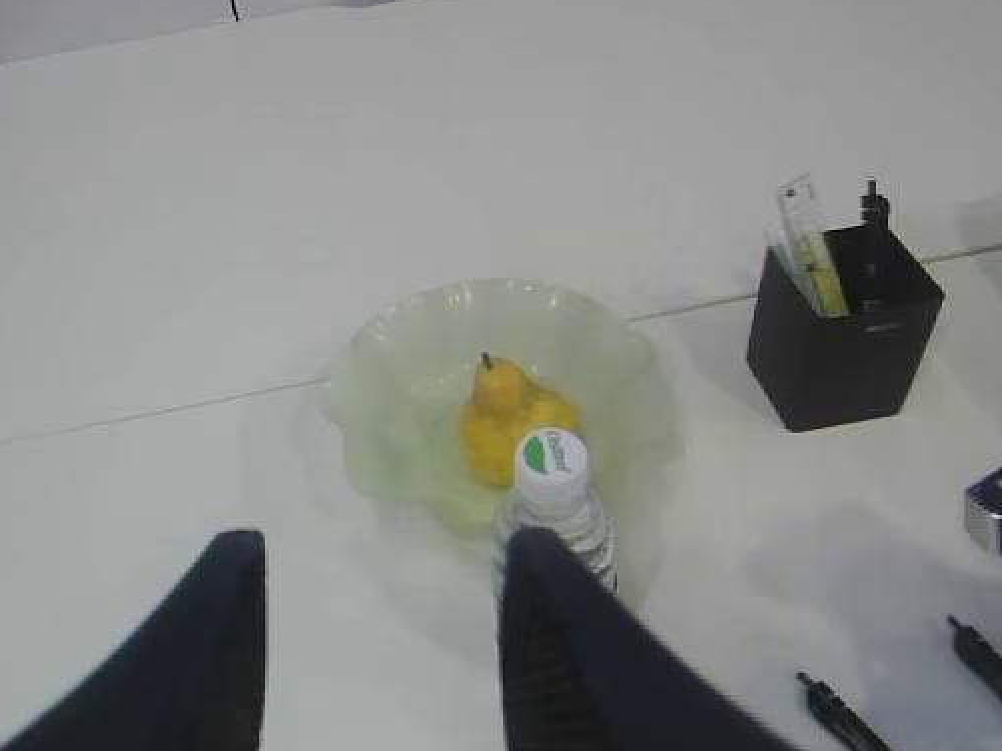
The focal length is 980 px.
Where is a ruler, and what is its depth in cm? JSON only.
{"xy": [809, 244], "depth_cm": 61.1}
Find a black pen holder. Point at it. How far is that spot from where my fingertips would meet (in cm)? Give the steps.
Where the fingertips would meet: at (383, 600), depth: about 12.0 cm
Black pen holder: at (841, 324), depth: about 56.4 cm
Forward = object depth - fingertip depth = 56.4 - 12.0 = 44.4 cm
Right of the fingertips: about 26.9 cm
Down from the fingertips: about -4.1 cm
Total distance = sqrt(forward^2 + right^2 + down^2) = sqrt(44.4^2 + 26.9^2 + (-4.1)^2) = 52.1 cm
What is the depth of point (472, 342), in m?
0.70
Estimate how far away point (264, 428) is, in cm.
69.3
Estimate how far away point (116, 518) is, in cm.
65.3
